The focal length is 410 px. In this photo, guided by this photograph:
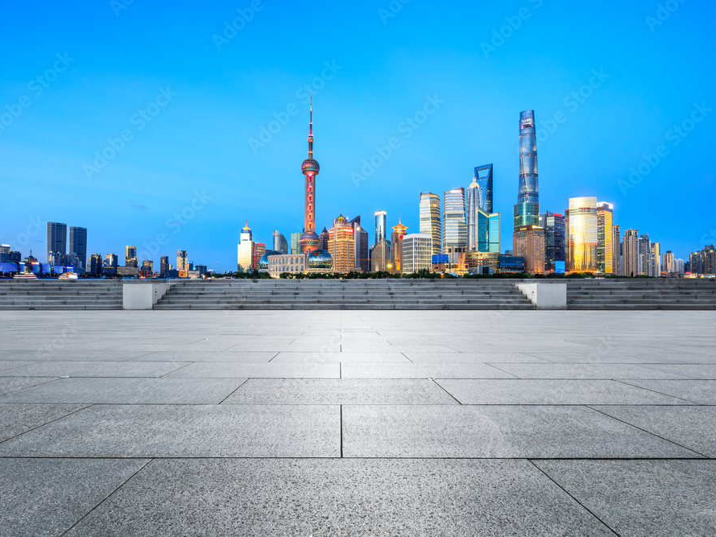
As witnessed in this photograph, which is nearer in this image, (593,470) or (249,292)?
(593,470)

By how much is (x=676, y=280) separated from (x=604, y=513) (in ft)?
99.7

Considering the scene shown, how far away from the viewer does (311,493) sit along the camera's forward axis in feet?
8.66

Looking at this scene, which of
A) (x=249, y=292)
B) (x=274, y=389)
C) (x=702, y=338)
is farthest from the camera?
(x=249, y=292)

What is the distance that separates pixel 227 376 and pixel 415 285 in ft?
66.7

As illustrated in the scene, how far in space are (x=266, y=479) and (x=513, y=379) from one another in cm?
428

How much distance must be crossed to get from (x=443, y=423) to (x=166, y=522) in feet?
8.61

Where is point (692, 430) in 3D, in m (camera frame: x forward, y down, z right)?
(3.93, 1.51, 3.11)

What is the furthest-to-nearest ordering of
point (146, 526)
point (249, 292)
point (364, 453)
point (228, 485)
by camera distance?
point (249, 292) > point (364, 453) > point (228, 485) > point (146, 526)

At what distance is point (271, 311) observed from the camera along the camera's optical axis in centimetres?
2150

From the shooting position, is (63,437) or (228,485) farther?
(63,437)

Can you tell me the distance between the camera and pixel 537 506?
2532 millimetres

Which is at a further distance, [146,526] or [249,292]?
[249,292]

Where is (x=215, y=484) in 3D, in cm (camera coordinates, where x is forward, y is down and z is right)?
(272, 146, -97)

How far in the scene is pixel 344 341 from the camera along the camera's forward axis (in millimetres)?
10007

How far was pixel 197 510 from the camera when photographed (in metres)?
2.39

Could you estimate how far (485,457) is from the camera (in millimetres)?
3251

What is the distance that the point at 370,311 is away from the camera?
21.5 meters

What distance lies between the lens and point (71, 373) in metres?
6.05

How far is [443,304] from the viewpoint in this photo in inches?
904

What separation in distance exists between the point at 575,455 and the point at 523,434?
0.50 metres

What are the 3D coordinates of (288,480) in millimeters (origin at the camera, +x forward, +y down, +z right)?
(2818, 1478, -485)

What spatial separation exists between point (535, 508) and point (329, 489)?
127 cm
